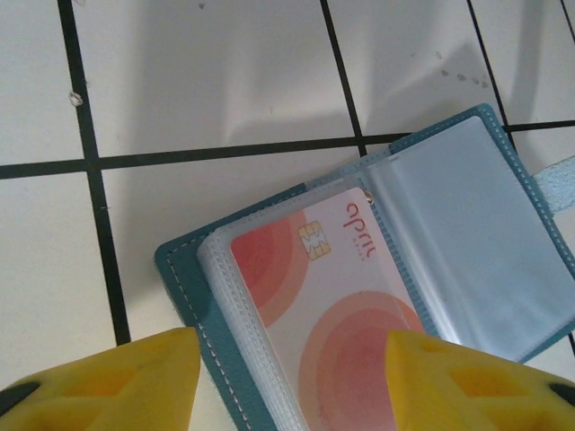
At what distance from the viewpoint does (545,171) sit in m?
0.193

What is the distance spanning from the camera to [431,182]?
147 millimetres

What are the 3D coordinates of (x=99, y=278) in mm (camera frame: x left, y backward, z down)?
(53, -101, 18)

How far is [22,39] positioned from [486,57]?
214 mm

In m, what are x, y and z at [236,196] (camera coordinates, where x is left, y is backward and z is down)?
(0.017, -0.122, -0.007)

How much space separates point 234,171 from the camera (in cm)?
12.3

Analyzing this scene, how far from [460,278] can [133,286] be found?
12.2cm

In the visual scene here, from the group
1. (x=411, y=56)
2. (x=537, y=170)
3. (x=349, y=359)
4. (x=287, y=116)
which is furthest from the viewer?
(x=537, y=170)

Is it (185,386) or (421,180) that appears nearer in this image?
(185,386)

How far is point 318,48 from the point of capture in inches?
5.84

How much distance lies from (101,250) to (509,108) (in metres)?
0.212

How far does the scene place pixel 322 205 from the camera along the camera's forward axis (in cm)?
11.8

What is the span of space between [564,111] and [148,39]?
0.784ft

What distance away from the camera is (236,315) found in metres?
0.103

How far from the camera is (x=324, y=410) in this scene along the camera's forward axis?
10.5 cm

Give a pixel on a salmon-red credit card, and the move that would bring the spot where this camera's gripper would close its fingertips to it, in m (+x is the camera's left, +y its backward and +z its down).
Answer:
[332,314], offset (-0.013, -0.018, -0.004)

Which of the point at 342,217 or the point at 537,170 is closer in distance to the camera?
the point at 342,217

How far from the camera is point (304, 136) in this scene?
137 millimetres
